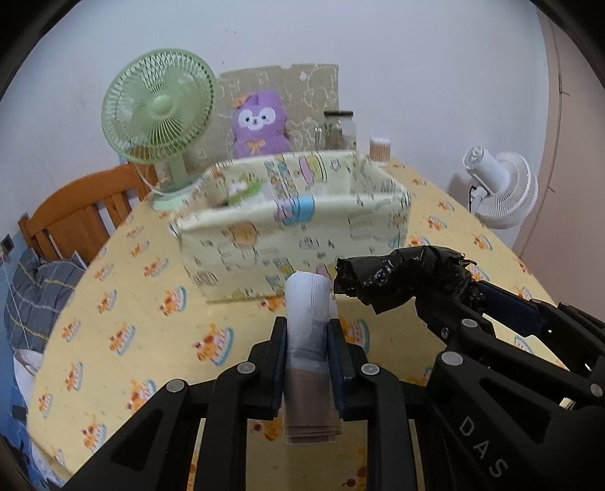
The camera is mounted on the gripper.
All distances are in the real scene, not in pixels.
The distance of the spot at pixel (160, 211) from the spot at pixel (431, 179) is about 82.9 cm.
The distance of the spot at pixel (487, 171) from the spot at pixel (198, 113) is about 75.6 cm.
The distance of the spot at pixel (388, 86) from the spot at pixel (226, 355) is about 73.8 cm.
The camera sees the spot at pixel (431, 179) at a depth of 70.2 cm.
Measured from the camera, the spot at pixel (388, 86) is 49.5 cm away.
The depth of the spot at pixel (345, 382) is 6.9 cm.
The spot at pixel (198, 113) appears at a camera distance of 32.5 cm.
